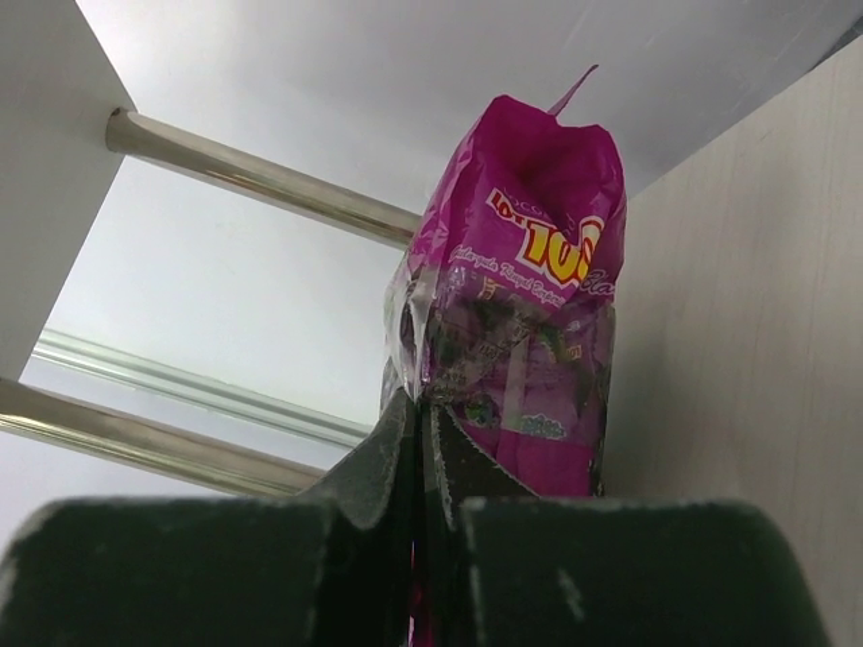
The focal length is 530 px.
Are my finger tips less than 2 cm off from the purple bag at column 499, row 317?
no
